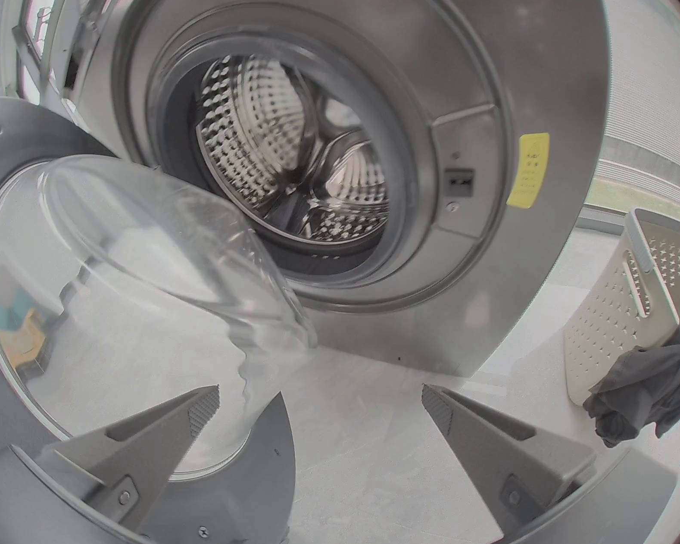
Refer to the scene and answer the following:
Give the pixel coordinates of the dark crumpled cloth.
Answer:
[653,382]

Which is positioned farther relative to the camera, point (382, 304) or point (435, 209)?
point (382, 304)

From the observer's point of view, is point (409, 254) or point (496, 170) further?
point (409, 254)

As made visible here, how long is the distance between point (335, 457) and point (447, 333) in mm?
368

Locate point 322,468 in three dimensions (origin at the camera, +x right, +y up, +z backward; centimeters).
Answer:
(-2.6, -43.3, -39.1)

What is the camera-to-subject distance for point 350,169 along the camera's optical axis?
0.465 metres

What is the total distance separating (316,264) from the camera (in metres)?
0.346

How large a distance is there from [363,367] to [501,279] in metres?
0.420

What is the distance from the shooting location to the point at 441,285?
0.235 meters

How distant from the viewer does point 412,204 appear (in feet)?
0.575

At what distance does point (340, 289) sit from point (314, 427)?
37.2 centimetres

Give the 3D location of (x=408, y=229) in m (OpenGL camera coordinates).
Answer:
(0.061, 0.038, -0.195)

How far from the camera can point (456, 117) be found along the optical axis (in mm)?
112

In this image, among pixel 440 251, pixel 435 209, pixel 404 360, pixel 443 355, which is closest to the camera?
pixel 435 209

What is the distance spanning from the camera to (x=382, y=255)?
9.25 inches

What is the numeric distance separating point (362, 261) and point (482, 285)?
0.484 ft

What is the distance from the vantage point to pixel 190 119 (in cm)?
20.2

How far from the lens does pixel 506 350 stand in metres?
0.455

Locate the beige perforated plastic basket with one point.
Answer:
(632, 305)
